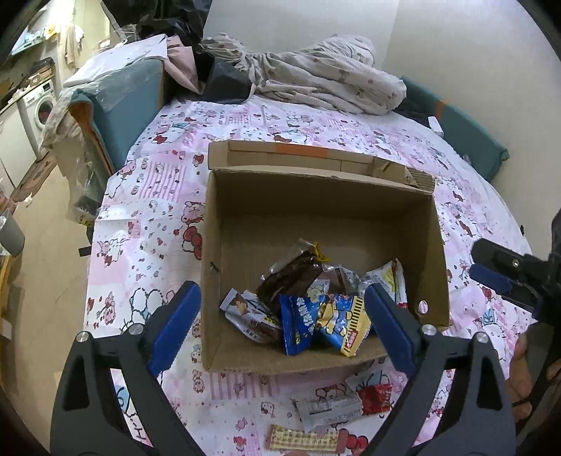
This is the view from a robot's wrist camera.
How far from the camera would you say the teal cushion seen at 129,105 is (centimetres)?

36cm

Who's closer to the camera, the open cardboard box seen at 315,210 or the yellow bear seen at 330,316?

the yellow bear

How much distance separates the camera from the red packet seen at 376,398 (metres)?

0.20m

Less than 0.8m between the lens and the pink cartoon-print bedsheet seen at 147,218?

yes

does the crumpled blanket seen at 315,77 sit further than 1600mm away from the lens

no

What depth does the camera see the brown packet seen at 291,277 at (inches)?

10in

